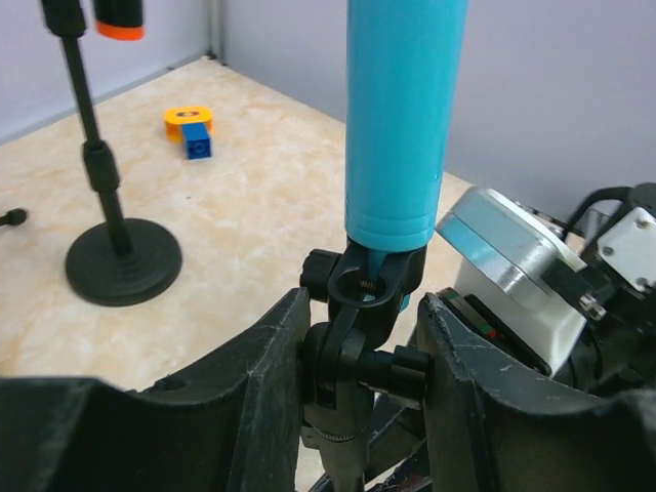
Query: Judge whether the spot at (87, 252) lies more than 20 centimetres away from the camera. Answer in JSON.
Result: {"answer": true}
Query: How far does the spot at (267, 248) lie from the point of view of this shot, in centimetres? No need to be exact. Answer in JSON.
Result: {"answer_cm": 52}
Query: Which one is less deep in the scene, the spot at (540, 209) or the spot at (542, 355)? Answer in JSON.
Result: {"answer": "spot at (542, 355)"}
Query: How far is the spot at (27, 253) from me, looking through this camera, in centimetres? No need to be exact. Answer in JSON.
Result: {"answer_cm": 47}
Query: Along the viewing direction, how far away is the spot at (89, 414), in centimetres? No need to be exact. Answer in JSON.
Result: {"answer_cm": 4}
Query: Can you measure the spot at (27, 253) to the spot at (542, 355), in centimetres? No need to be exact. Answer in JSON.
Result: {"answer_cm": 49}
